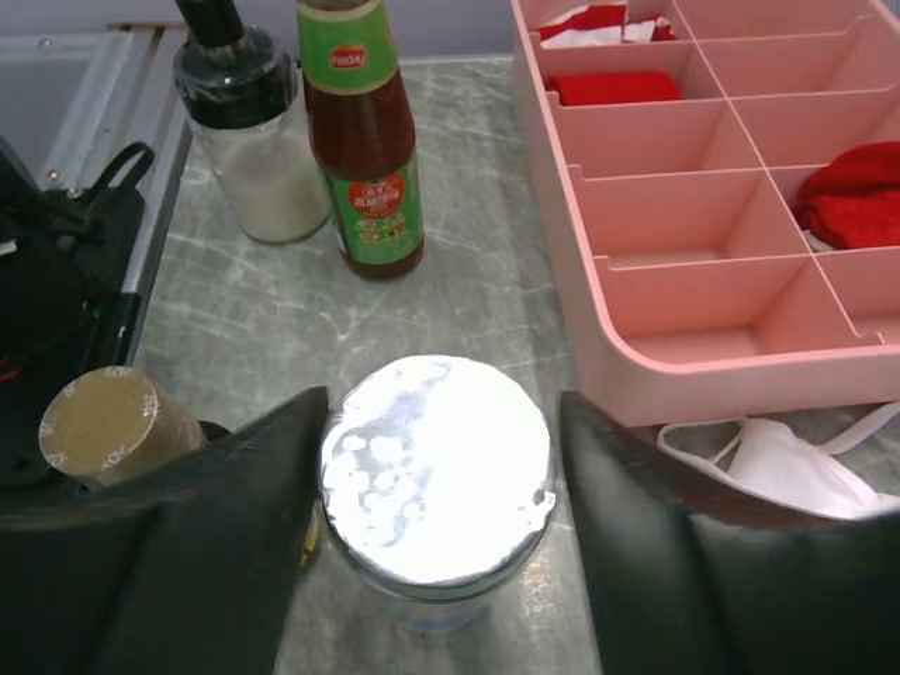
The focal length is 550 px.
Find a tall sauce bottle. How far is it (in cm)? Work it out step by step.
Pixel: (357, 104)
Edges: (311, 142), (413, 131)
Apparent size = sqrt((413 - 311)**2 + (142 - 131)**2) = 103 px
Physical size ~ 4.9 cm
Depth = focal length * physical size / apparent size = 550 * 4.9 / 103 = 26.2 cm
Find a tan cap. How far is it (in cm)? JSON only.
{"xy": [110, 428], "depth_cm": 13.0}
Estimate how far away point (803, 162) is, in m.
0.368
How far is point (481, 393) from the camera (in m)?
0.136
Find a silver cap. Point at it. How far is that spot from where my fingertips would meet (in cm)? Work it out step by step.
Where the fingertips would meet: pixel (441, 403), depth ~ 14.9 cm
Silver cap: pixel (439, 498), depth ~ 12.3 cm
Forward = object depth - fingertip depth = 12.3 - 14.9 = -2.6 cm
Right of the fingertips ~ 0.1 cm
Down from the fingertips ~ 1.8 cm
Straight-line distance = sqrt(forward**2 + right**2 + down**2) = sqrt((-2.6)**2 + 0.1**2 + 1.8**2) = 3.2 cm
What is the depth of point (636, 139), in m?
0.340
